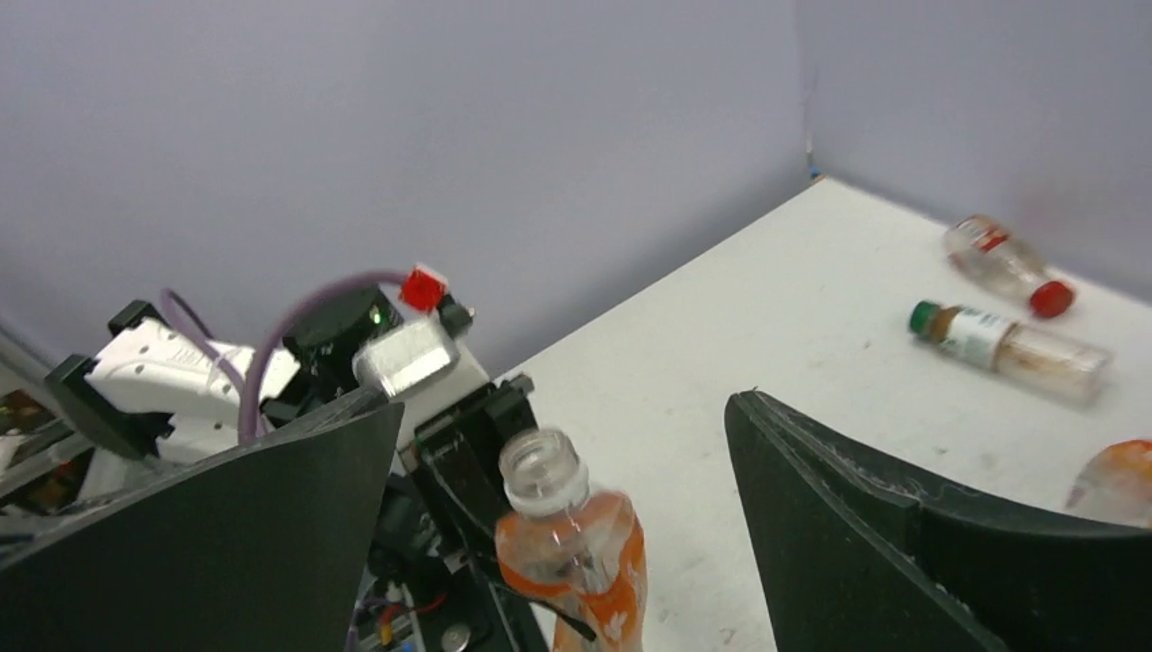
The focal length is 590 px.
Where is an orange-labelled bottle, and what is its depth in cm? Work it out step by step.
Pixel: (569, 537)
Edge pixels: (496, 540), (643, 540)
Size in the image = 643 - 496 = 147 px
True size: about 5.5 cm
Distance = focal length * true size / size in the image = 590 * 5.5 / 147 = 22.1 cm
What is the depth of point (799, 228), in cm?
87.9
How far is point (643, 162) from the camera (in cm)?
84.5
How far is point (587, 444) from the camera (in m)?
0.721
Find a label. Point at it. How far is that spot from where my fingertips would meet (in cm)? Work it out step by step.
Where the fingertips would meet: pixel (559, 397), depth: about 14.9 cm
Label: pixel (977, 329), depth: about 59.3 cm
Ahead = object depth - fingertip depth = 59.3 - 14.9 = 44.4 cm
Right of the fingertips: about 41.5 cm
Down from the fingertips: about -1.4 cm
Total distance = sqrt(ahead^2 + right^2 + down^2) = sqrt(44.4^2 + 41.5^2 + (-1.4)^2) = 60.8 cm
